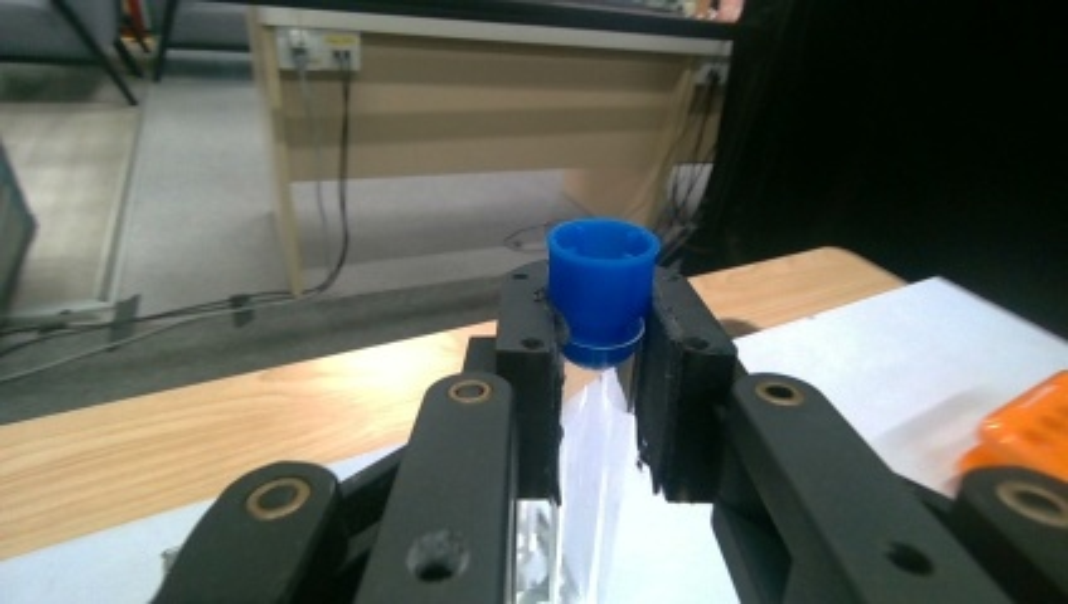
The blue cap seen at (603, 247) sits 10.1cm from the camera.
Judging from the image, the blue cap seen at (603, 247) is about 2.7cm long.
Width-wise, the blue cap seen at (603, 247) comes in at 1.7cm.
